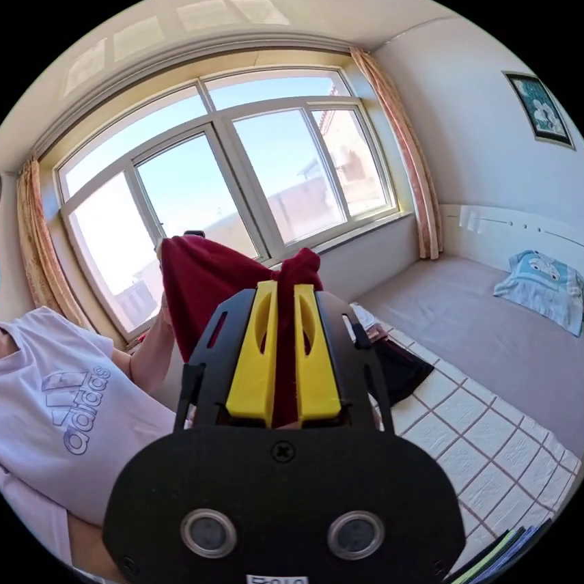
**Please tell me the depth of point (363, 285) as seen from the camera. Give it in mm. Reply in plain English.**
Depth: 1510 millimetres.

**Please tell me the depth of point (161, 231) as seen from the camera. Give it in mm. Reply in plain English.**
Depth: 1140 millimetres.

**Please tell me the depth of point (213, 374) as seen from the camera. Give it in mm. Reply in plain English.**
Depth: 66 millimetres.

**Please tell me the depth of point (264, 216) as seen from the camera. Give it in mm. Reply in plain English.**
Depth: 1343 millimetres.

